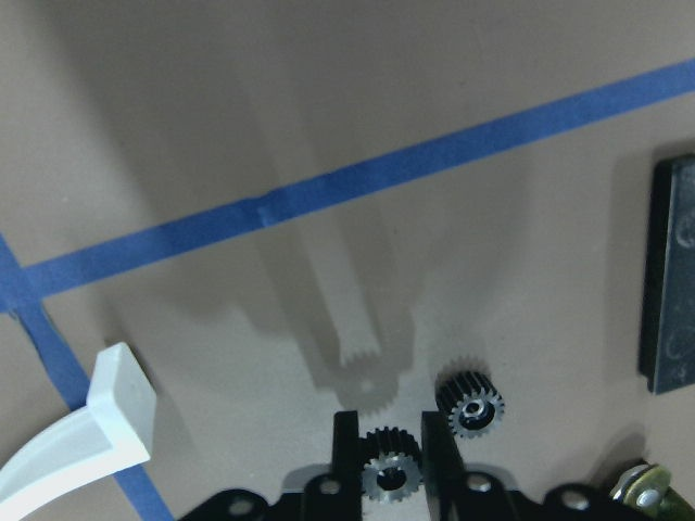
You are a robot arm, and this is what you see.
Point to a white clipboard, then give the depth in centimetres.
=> Can't see any white clipboard
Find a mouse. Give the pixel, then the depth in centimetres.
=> No mouse in this image
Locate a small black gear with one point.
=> (x=391, y=475)
